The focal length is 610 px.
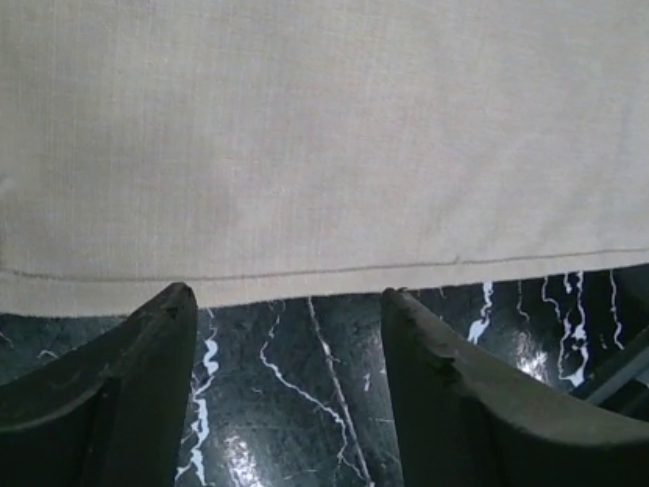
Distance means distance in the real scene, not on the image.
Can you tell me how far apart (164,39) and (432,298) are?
0.156 meters

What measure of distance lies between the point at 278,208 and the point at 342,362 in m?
0.075

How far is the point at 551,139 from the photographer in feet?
0.921

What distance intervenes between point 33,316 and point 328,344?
0.364ft

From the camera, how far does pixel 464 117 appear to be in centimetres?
24.9

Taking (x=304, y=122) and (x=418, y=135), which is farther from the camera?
(x=418, y=135)

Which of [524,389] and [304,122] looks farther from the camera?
[304,122]

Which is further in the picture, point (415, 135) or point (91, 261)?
point (415, 135)

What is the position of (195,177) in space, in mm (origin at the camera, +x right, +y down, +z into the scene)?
(-42, -22, 196)

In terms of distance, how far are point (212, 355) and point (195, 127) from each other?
0.081 m

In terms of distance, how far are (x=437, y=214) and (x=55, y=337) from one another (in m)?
0.154

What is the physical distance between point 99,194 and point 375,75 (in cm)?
10.6

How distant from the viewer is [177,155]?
0.623ft

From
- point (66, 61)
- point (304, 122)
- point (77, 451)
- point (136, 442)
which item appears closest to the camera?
point (77, 451)

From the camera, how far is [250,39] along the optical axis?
0.632 feet

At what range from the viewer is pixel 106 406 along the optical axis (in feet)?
0.259

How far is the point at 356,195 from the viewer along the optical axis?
0.758ft

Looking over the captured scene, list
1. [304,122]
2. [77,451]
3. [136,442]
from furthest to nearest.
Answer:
[304,122]
[136,442]
[77,451]

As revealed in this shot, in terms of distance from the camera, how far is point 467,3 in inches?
9.23

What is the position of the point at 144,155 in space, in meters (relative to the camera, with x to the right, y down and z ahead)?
(-0.056, -0.027, 0.185)

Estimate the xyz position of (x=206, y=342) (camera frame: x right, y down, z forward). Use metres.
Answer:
(-0.042, 0.035, 0.214)

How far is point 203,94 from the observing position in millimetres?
189

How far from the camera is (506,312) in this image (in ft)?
0.975
